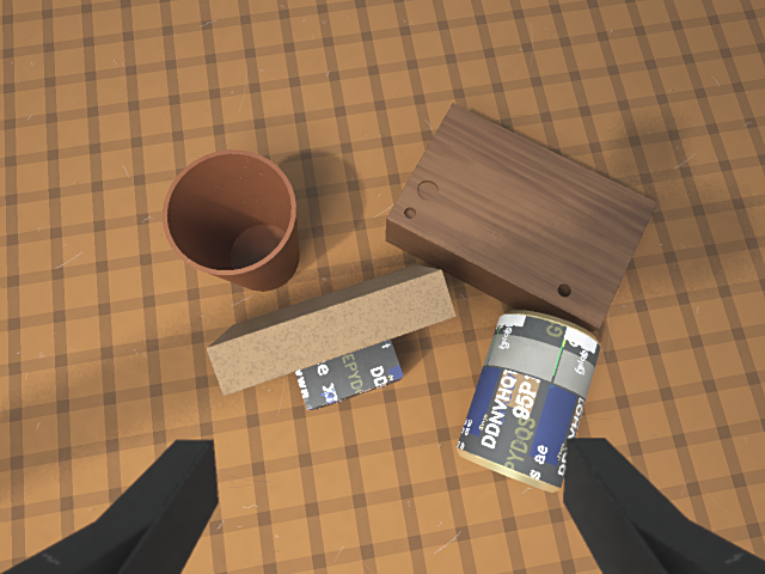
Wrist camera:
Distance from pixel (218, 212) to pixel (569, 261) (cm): 26.3 centimeters
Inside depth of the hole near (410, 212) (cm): 0.7 centimeters
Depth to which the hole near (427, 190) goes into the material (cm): 0.4 centimeters
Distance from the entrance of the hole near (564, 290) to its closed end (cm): 1.3 centimeters
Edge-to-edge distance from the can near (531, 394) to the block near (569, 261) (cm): 0.7 centimeters
